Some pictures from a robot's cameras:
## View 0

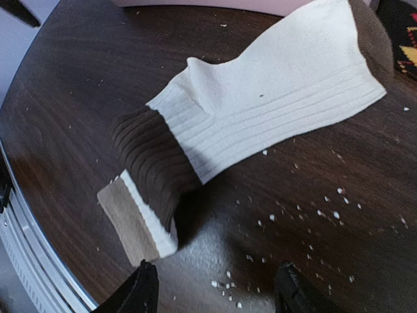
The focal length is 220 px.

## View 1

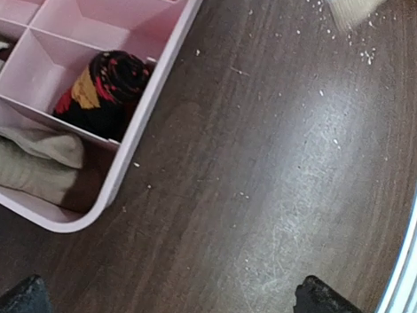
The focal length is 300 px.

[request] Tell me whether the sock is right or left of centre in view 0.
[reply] right
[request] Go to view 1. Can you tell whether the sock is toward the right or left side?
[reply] left
